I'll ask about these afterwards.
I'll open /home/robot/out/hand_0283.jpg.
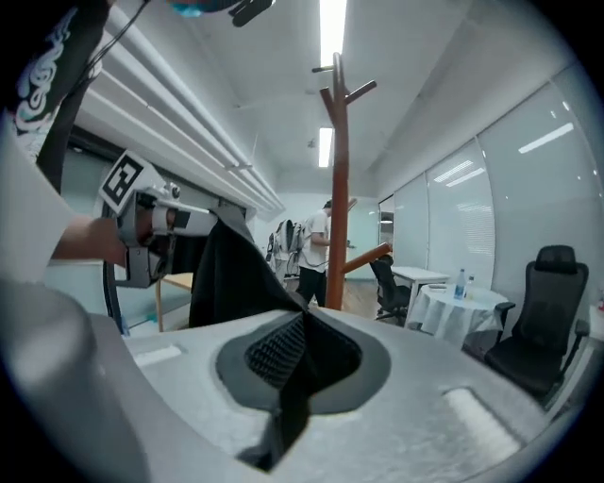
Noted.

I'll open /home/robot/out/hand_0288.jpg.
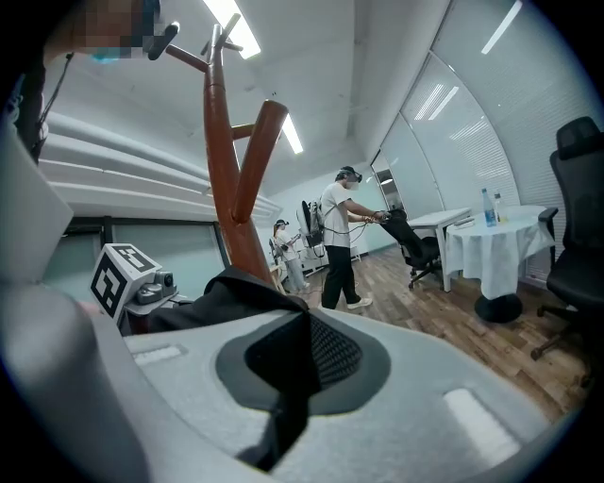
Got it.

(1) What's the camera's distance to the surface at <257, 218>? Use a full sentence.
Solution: The surface at <257, 218> appears at a camera distance of 11.6 feet.
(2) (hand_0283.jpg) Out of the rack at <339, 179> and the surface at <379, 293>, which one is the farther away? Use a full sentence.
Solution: For the rack at <339, 179> versus the surface at <379, 293>, the deeper object is the surface at <379, 293>.
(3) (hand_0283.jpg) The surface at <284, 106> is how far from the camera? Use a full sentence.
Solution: Looking through the camera, the surface at <284, 106> is about 6.2 feet away.
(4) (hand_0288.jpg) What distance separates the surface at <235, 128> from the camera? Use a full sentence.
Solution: In camera coordinates, the surface at <235, 128> has a depth of 0.5 feet.
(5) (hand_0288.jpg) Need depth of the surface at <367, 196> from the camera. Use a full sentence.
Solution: Looking through the camera, the surface at <367, 196> is about 12.2 feet away.
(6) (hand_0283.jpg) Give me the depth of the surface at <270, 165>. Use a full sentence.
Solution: Seen from the camera, the surface at <270, 165> lies at a depth of 11.9 feet.
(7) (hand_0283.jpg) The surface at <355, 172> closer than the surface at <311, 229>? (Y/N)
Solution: N
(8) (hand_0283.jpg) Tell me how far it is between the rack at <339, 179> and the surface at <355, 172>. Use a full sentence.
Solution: The Euclidean distance from the rack at <339, 179> to the surface at <355, 172> measures 15.1 feet.
